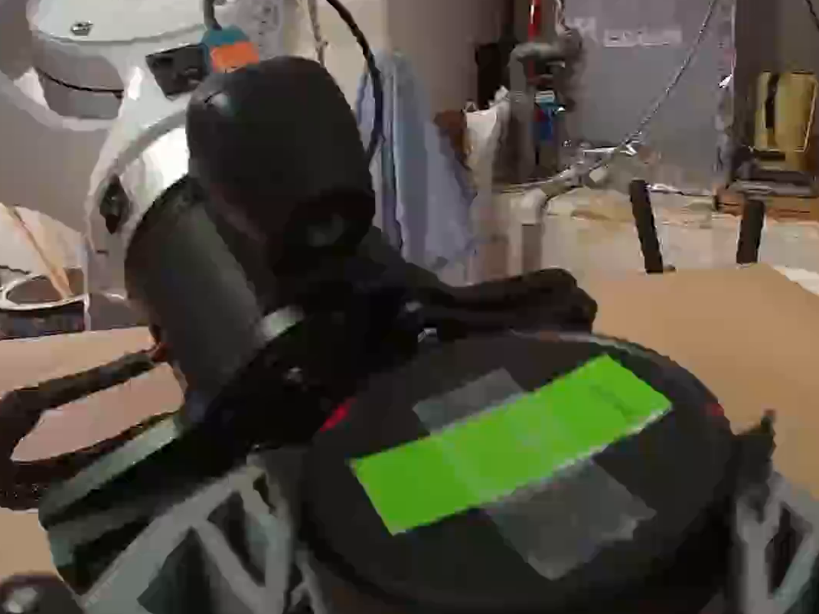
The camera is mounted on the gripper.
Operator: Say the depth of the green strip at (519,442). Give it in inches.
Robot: Around 4.3 inches.
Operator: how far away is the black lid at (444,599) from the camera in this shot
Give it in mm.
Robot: Around 88 millimeters.
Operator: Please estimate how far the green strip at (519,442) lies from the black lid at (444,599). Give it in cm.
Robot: Looks like 2.8 centimeters.
